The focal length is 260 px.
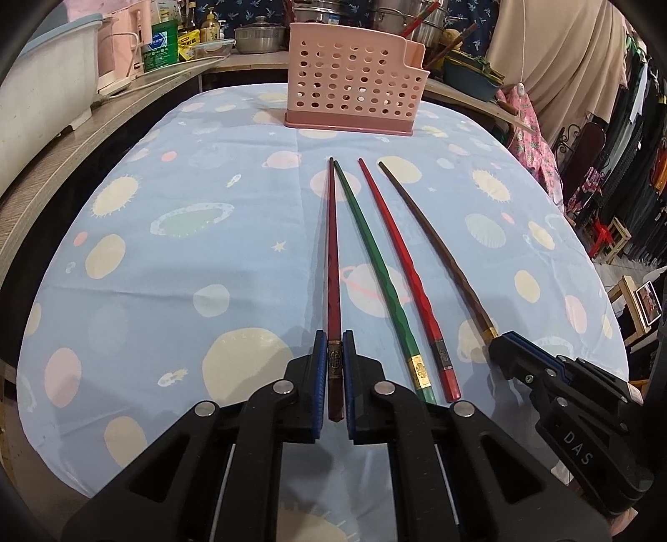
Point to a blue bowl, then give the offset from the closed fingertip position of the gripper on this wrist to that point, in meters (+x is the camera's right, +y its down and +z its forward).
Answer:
[470,75], offset (0.454, -0.683, 0.444)

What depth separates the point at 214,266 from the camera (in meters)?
0.162

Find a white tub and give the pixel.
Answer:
(41, 91)

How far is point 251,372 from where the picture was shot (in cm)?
12.6

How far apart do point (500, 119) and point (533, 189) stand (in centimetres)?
67.1

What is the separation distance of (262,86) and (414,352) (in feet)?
1.843

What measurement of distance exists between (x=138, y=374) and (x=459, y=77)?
3.397 ft

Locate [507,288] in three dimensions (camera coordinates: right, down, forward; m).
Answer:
(0.147, 0.015, 0.182)

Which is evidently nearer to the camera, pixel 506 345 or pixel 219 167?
pixel 506 345

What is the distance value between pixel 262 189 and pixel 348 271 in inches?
4.35

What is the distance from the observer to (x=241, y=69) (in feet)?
1.595

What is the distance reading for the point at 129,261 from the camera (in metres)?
0.153

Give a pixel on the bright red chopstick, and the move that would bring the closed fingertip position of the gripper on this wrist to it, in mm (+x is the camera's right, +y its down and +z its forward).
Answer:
[408,267], offset (53, -37, 47)

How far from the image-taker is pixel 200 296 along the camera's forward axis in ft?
0.483

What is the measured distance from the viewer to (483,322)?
15.9 cm

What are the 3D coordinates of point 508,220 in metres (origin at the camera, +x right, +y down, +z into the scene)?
(0.199, -0.057, 0.240)

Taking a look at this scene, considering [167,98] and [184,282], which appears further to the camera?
[167,98]

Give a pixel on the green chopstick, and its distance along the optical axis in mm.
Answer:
[375, 266], 176 mm

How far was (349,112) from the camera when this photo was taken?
0.951 feet

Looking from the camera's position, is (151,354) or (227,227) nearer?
(151,354)

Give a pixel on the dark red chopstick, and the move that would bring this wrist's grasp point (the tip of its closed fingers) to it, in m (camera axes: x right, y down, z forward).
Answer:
(333, 249), offset (0.000, -0.049, 0.047)

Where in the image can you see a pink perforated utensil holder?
[354,79]

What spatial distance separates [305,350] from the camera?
137mm
